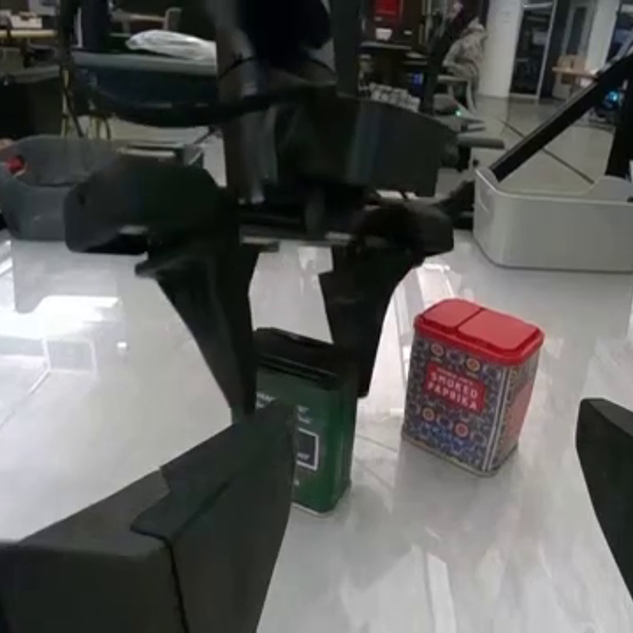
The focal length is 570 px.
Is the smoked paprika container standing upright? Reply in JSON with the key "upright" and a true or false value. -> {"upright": true}
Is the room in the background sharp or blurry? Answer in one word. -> Blurry
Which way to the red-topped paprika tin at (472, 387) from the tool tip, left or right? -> Confirmed: right.
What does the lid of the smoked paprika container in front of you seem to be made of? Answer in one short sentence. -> It seems to be made of plastic.
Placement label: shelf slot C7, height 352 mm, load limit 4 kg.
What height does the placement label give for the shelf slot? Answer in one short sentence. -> The label gives a height of 352 mm.
